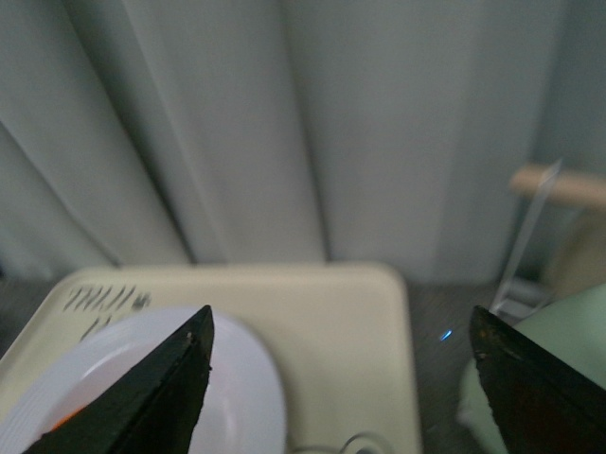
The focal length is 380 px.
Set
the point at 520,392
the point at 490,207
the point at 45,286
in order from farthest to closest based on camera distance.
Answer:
the point at 45,286 → the point at 490,207 → the point at 520,392

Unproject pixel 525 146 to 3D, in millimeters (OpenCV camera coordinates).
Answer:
(153, -59, 258)

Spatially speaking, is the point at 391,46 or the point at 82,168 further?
the point at 82,168

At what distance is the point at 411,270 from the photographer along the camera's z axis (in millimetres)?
369

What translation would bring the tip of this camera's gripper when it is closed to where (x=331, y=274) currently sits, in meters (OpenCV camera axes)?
(0.021, 0.021, 0.281)

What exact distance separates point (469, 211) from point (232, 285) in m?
0.240

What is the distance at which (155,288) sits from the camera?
414mm

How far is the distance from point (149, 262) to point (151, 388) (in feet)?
1.201

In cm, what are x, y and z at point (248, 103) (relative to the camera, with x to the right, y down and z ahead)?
(-3.6, -8.5, 25.0)

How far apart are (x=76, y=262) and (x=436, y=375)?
396mm

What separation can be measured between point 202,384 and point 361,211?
0.260 metres

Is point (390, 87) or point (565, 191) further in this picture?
point (390, 87)

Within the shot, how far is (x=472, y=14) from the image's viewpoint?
7.83 inches

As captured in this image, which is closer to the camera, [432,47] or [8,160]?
[432,47]

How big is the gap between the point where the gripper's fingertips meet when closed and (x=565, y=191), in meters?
0.149

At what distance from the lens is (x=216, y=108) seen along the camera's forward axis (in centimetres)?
25.2

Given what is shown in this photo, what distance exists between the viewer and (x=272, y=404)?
0.274m

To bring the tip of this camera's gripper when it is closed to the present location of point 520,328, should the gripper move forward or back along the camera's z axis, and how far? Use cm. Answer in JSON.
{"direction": "forward", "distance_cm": 8.1}

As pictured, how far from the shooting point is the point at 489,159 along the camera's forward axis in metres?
0.261

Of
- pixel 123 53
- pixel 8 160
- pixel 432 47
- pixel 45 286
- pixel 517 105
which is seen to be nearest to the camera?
pixel 432 47

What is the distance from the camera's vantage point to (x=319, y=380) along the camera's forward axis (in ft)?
1.012

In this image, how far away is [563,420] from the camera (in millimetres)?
69

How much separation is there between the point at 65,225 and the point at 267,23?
0.295 metres

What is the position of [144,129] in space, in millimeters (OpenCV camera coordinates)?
(-132, -85, 311)

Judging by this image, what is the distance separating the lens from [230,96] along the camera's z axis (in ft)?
0.806

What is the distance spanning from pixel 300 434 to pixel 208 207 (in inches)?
7.77

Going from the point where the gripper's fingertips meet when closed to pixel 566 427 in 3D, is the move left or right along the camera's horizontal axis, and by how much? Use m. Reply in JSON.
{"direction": "right", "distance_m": 0.041}
